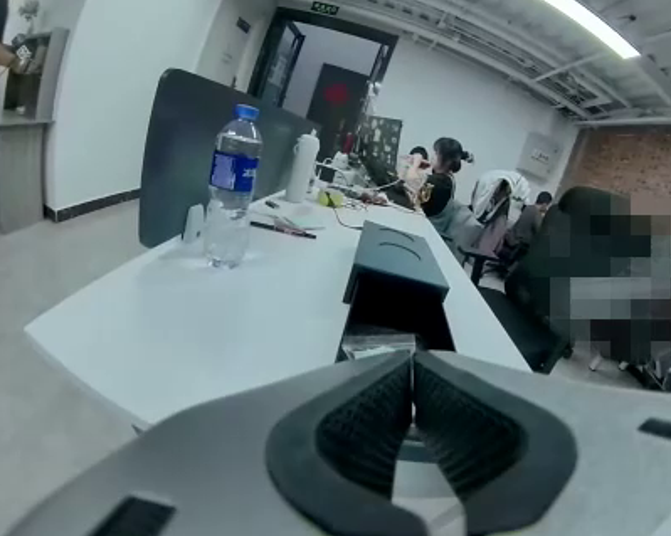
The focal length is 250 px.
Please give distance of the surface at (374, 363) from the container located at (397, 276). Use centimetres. 26.5 cm
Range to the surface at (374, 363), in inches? 3.9 in
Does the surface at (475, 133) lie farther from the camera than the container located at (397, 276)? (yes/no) Yes
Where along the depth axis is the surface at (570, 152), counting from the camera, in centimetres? 251.4 cm
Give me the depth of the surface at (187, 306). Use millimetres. 305 mm
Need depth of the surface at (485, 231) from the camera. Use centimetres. 151.4 cm
